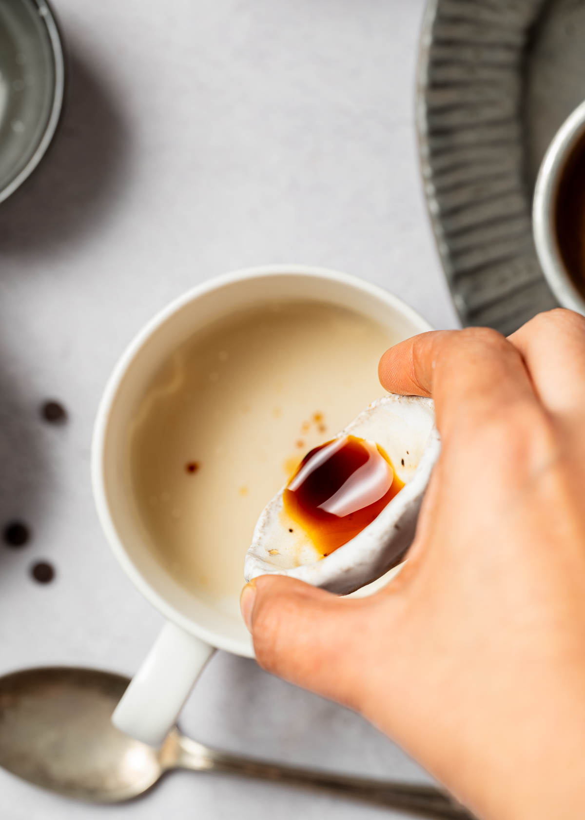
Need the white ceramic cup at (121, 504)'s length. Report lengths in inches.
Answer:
about 4.6 in
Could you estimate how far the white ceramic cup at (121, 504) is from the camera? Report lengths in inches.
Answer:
about 10.6 in
